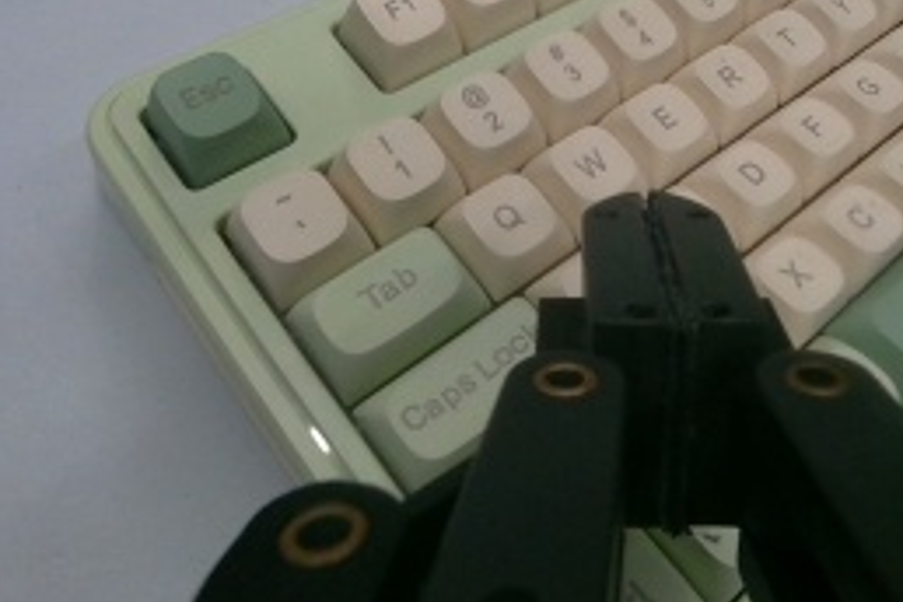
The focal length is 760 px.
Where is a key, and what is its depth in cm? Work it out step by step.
Pixel: (397, 29)
Edges: (355, 51), (441, 4)
Size in the image = √((441 − 355)² + (51 − 4)²) = 98 px
Actual size ≈ 1.9 cm
Depth = focal length × actual size / size in the image = 760 × 1.9 / 98 = 14.7 cm
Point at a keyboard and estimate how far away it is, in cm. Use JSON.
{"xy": [719, 36], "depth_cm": 16.1}
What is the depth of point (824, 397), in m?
0.067
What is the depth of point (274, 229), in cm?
11.8
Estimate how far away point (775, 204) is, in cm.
13.9
